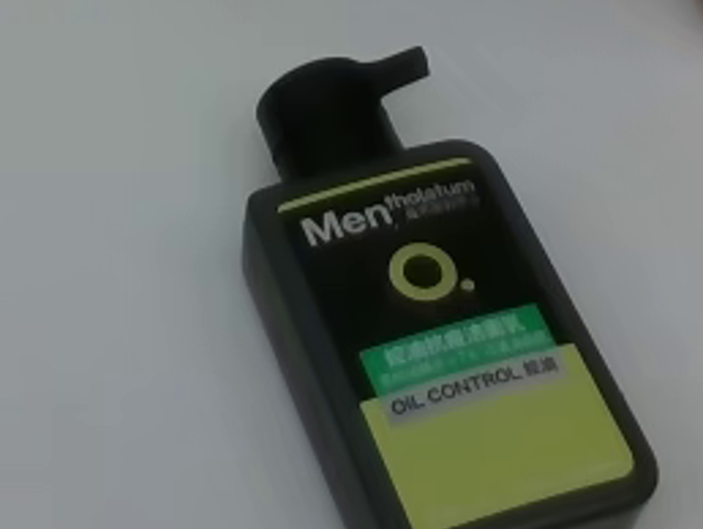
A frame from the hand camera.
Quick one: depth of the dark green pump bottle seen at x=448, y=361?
38.5 cm

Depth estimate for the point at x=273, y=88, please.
43.7 cm

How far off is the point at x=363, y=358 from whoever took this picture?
38.4 cm

